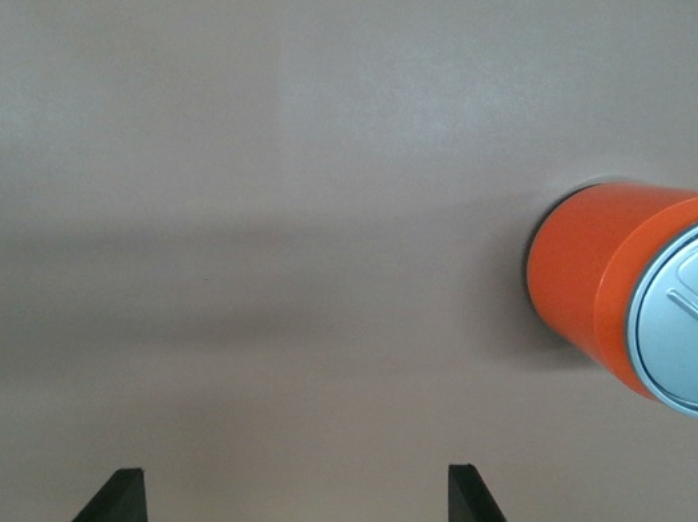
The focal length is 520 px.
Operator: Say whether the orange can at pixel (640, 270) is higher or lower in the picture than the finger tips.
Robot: The orange can at pixel (640, 270) is higher in the picture.
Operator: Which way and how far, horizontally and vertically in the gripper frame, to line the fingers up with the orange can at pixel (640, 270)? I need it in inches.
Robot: The gripper should go 9.6 in to the right and 1.8 in up.
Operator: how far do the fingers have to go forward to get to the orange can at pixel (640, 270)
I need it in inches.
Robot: 8.7 in ahead.
